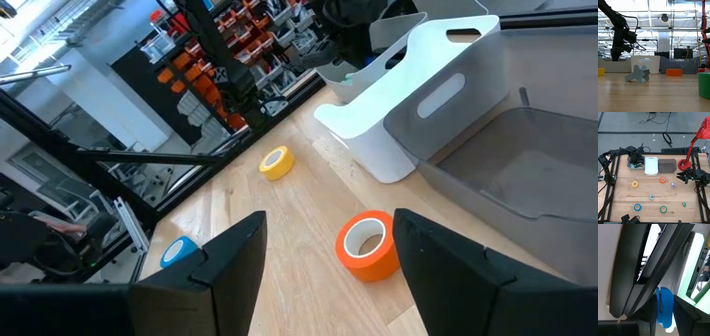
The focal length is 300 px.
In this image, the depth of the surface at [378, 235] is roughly 29.6 centimetres.
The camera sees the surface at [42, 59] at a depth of 380.5 centimetres.
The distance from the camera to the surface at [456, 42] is 37.0 centimetres.
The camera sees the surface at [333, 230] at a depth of 34.7 centimetres.
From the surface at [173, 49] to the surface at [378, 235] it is 275.5 centimetres.
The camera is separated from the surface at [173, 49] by 255.0 centimetres.
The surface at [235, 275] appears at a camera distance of 7.1 centimetres.
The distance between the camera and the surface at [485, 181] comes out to 27.0 centimetres.
